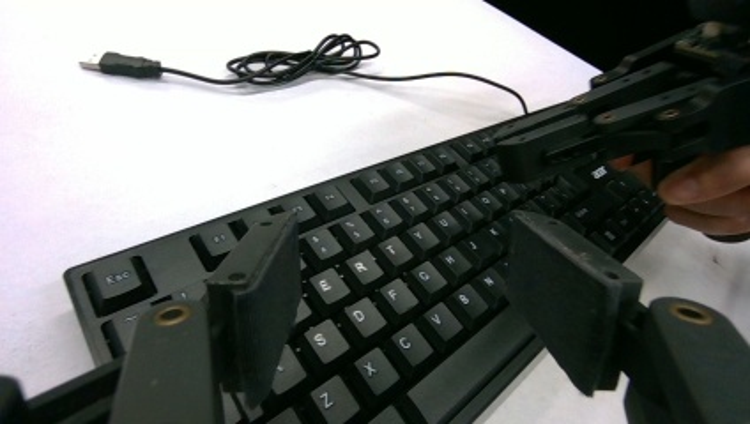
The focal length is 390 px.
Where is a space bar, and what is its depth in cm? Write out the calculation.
Pixel: (441, 393)
Opposite edges: (455, 354), (482, 386)
Apparent span = √((482 − 455)² + (386 − 354)²) = 42 px
Real span ≈ 1.6 cm
Depth = focal length × real span / apparent span = 390 × 1.6 / 42 = 14.9 cm
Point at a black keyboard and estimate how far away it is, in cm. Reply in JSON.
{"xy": [413, 345], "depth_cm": 15.2}
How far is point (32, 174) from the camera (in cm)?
18.3
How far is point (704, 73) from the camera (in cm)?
16.9
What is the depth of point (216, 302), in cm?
7.0
